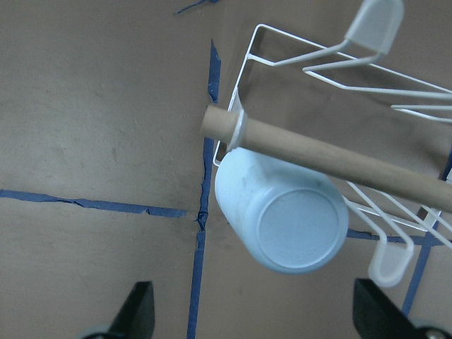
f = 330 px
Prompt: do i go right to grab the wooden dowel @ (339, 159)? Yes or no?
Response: yes

